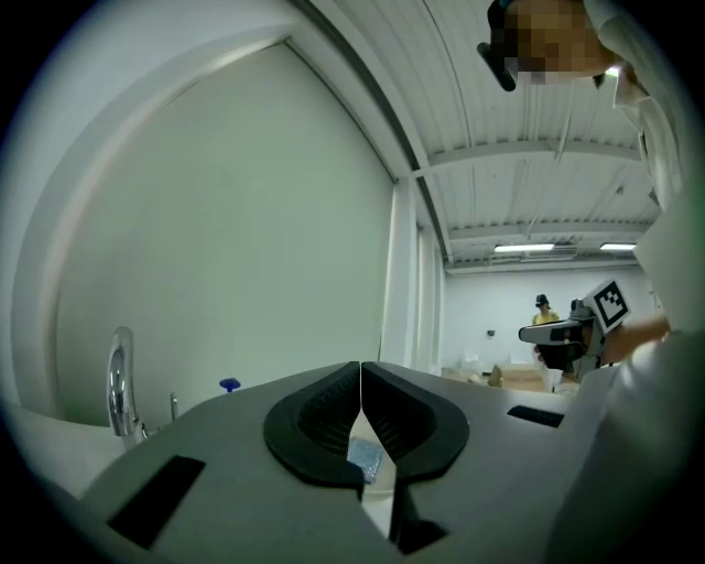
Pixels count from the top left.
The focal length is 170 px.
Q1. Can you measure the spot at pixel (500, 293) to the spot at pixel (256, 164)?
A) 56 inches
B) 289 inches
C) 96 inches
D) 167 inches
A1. D) 167 inches

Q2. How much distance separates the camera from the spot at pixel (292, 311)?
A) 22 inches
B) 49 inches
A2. A) 22 inches

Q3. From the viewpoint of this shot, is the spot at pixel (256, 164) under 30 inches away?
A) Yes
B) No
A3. A) Yes

